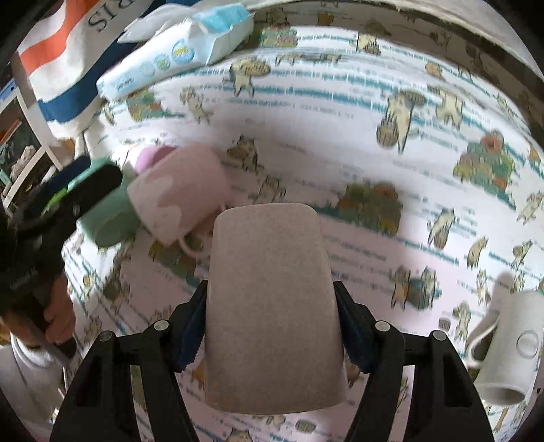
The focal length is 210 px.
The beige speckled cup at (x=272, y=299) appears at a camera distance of 3.6 inches.
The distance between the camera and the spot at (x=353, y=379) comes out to 5.1 inches.
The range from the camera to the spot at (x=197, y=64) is 5.5 inches.
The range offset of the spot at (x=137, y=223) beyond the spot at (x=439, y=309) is 3.5 inches.
